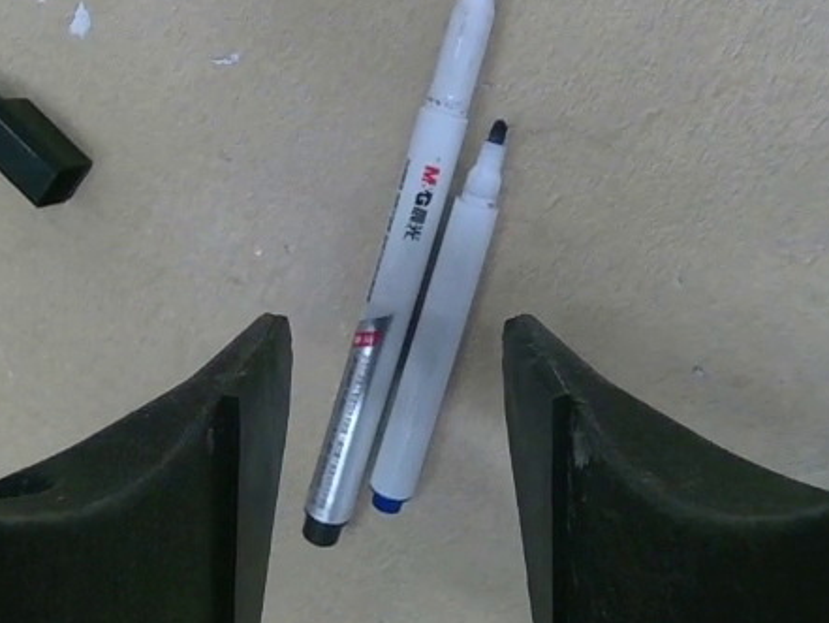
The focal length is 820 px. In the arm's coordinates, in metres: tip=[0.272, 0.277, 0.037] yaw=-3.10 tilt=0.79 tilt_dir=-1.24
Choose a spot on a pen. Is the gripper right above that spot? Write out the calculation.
Pen: pixel (440, 121)
Where the gripper would land: (421, 310)
Error right in the image: about 0.005 m
Error up in the image: about 0.038 m
Image right, in the arm's axes = (cos(yaw), sin(yaw)) = (cos(-3.10), sin(-3.10)) = (-0.999, -0.042)
Image up, in the arm's axes = (-sin(yaw), cos(yaw)) = (0.042, -0.999)
Move = error right * image right + error up * image up = 0.005 * (-0.999, -0.042) + 0.038 * (0.042, -0.999) = (-0.003, -0.038) m
Target = tip + move = (0.272, 0.277) + (-0.003, -0.038) = (0.269, 0.239) m
Distance to move = sqrt((-0.003)^2 + (-0.038)^2) = 0.038 m
Lined up (within 0.02 m)? 0.038 >= 0.02, so no
